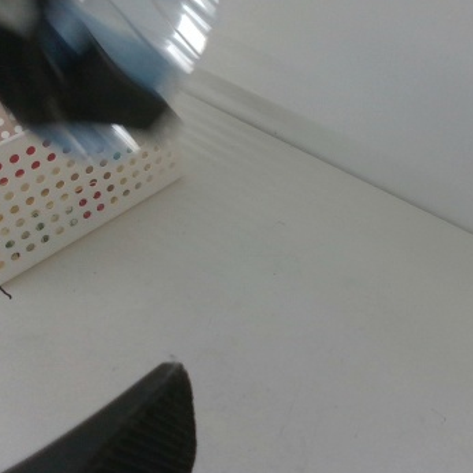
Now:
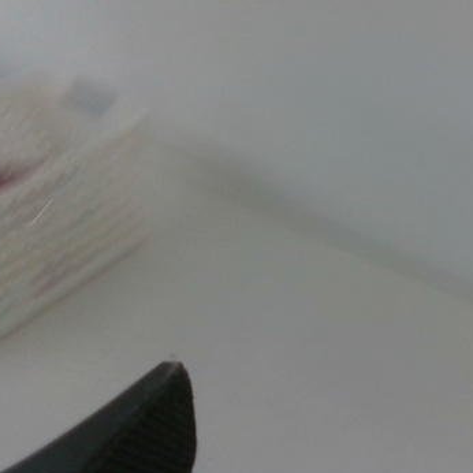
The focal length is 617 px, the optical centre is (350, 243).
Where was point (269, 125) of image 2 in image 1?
[342, 50]
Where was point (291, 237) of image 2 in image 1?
[354, 168]
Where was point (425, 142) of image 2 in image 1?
out of view
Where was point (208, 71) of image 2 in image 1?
out of view
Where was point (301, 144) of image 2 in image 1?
[374, 72]
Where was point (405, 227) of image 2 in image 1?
out of view
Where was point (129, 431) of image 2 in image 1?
on the gripper
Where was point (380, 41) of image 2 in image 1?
out of view
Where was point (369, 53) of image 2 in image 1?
out of view
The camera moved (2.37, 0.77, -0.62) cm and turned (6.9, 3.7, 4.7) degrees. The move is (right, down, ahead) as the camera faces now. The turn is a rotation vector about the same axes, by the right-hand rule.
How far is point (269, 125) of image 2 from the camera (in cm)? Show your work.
In image 1: (342, 50)
Lens distortion: small
Without the rotation = (342, 50) rotated by (-6.9, -3.7, -4.7) degrees = (290, 131)
Disparity in x = 290 - 269 = 21 px
Pixels from centre = 290 - 350 = -60 px
Depth = (focal length * move right - pixels from centre * move ahead) / disparity = (617 * 2.37 - (-60) * (-0.62)) / 21 = (1462.29 - 37.2) / 21 = 1425.09 / 21 = 67.9 cm
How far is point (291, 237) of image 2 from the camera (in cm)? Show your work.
In image 1: (354, 168)
Lens distortion: small
Without the rotation = (354, 168) rotated by (-6.9, -3.7, -4.7) degrees = (311, 244)
Disparity in x = 311 - 291 = 20 px
Pixels from centre = 311 - 350 = -39 px
Depth = (focal length * move right - pixels from centre * move ahead) / disparity = (617 * 2.37 - (-39) * (-0.62)) / 20 = (1462.29 - 24.18) / 20 = 1438.11 / 20 = 71.9 cm
